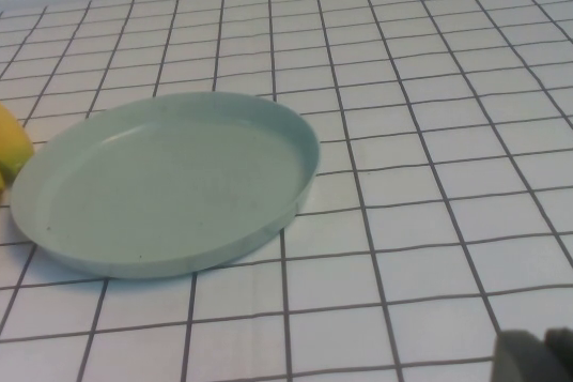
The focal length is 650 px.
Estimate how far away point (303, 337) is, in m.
0.33
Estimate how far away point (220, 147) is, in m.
0.47
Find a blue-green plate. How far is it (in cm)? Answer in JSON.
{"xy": [166, 186], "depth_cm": 43.7}
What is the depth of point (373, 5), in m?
0.69
